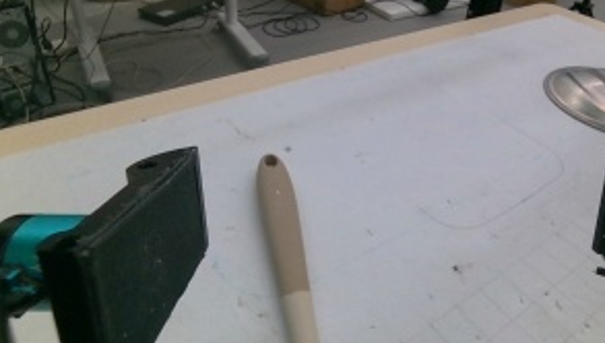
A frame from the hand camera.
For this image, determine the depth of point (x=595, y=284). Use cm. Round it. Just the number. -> 25
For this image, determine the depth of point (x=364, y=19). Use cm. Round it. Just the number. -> 227
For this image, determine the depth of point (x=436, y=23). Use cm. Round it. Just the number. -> 225
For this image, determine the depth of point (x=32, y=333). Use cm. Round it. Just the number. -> 24
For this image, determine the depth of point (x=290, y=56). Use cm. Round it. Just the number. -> 192
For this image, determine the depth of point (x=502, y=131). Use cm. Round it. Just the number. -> 38
